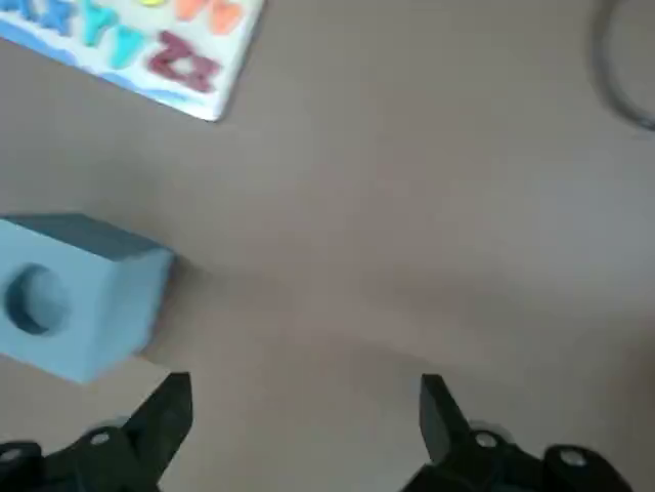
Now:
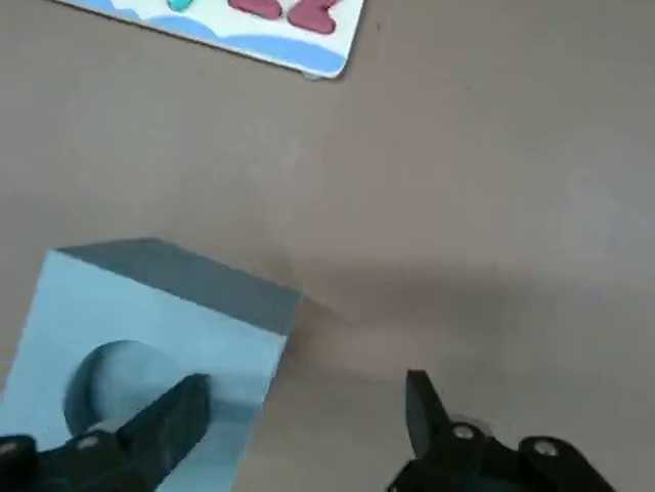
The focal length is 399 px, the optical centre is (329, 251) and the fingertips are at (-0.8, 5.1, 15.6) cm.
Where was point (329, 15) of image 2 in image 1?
[210, 82]
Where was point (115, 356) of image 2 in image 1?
[36, 277]
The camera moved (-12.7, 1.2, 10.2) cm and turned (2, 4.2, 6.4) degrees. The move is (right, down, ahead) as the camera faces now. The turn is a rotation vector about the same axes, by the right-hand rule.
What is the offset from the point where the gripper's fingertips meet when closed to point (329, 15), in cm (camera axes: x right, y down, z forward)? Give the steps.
Same point in image 1: (210, 82)
Lens distortion: small
With the camera's turn undone = (210, 82) rotated by (-2, -4.2, -6.4) degrees = (162, 110)
Disparity in x = 162 - 329 = -167 px
Pixels from centre = 162 - 329 = -167 px
Depth = (focal length * move right - pixels from centre * move ahead) / disparity = (399 * (-12.7) - (-167) * 10.2) / (-167) = (-5067.3 - (-1703.4)) / (-167) = -3363.9 / (-167) = 20.1 cm
Right of the camera ~ 0.0 cm
Down from the camera ~ -12.0 cm
Offset = (right, down, depth) - fingertips = (0.0, -12.0, 20.1) - (-0.8, 5.1, 15.6) = (0.8, -17.1, 4.5) cm
Is that point where the fingertips would close? no
